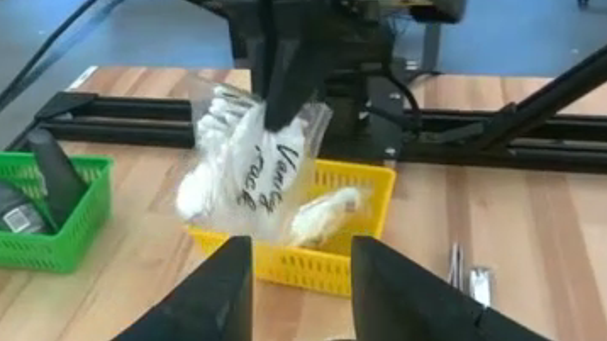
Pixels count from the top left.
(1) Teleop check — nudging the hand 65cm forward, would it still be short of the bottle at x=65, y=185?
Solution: No.
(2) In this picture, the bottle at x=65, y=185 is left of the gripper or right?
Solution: left
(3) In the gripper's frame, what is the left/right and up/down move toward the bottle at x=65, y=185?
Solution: Left 18.3cm, down 12.8cm.
